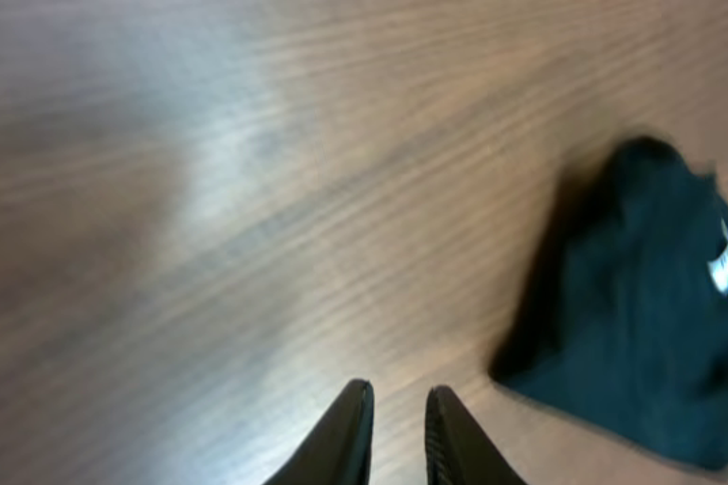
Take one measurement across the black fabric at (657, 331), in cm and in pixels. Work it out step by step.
Physical size: about 16.1 cm
Opposite edges: (614, 431), (718, 195)
Size in pixels = sqrt((718 - 614)^2 + (431 - 195)^2) = 258 px
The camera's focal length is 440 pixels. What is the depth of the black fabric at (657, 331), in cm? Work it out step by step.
Depth = focal length * physical size / size in pixels = 440 * 16.1 / 258 = 27.5 cm
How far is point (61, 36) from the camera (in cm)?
13.4
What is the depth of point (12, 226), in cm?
13.5
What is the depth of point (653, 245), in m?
0.250
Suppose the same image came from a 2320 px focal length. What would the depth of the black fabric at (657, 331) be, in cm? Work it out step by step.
Depth = focal length * physical size / size in pixels = 2320 * 16.1 / 258 = 144.8 cm
